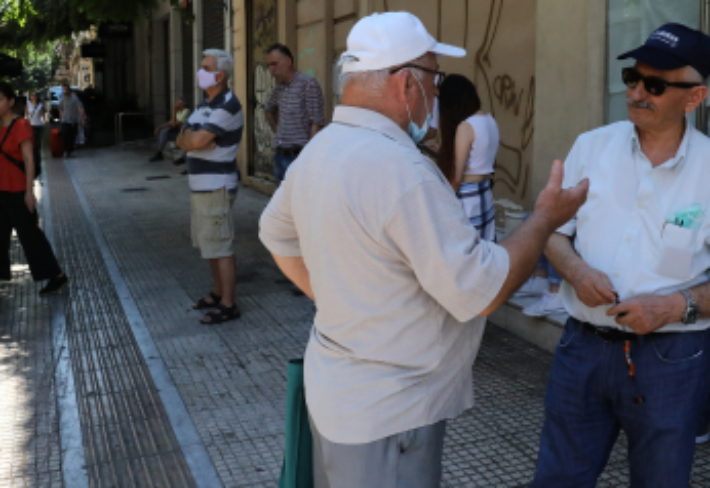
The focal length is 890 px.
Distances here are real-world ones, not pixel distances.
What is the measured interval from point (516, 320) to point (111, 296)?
3.45 metres

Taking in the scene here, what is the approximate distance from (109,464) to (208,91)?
3.08 m

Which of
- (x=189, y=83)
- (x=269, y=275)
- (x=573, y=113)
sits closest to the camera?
(x=573, y=113)

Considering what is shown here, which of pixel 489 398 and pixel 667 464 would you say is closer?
pixel 667 464

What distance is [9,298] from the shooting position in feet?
24.7

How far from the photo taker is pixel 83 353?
5.94m

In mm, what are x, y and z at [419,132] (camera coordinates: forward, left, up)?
(2294, -166, 289)

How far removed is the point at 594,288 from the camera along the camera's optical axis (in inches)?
102

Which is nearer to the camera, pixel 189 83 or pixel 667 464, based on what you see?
pixel 667 464

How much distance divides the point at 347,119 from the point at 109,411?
3241mm

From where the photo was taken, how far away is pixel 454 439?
443cm

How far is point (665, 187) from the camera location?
8.63ft

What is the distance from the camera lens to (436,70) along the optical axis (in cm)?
229

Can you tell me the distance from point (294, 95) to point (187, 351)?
2.36m

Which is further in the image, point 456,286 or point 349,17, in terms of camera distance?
point 349,17

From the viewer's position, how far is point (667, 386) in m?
2.61

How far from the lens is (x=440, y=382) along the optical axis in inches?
87.4

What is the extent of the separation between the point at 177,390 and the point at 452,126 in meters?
2.28

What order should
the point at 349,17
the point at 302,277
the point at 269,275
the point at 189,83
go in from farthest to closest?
the point at 189,83, the point at 349,17, the point at 269,275, the point at 302,277

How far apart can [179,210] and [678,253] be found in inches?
412

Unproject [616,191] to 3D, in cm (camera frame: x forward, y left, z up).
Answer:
(270, -78, 16)

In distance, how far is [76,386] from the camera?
5.29 metres

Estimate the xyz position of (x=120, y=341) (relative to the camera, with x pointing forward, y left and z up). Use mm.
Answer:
(6196, 1662, -689)
